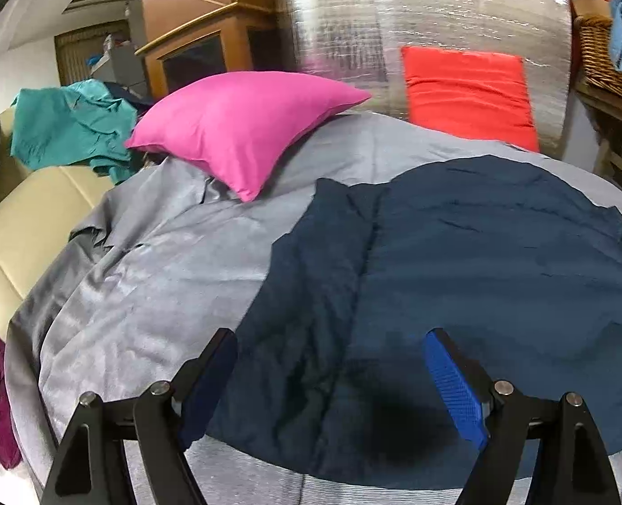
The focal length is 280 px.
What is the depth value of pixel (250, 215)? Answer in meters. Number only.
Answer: 0.406
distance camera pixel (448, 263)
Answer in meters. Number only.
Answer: 0.187
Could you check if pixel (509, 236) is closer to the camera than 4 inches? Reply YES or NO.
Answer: NO
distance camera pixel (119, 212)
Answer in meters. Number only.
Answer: 0.460
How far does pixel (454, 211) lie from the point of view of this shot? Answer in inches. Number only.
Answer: 8.8
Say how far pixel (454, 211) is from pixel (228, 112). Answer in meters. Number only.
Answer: 0.367
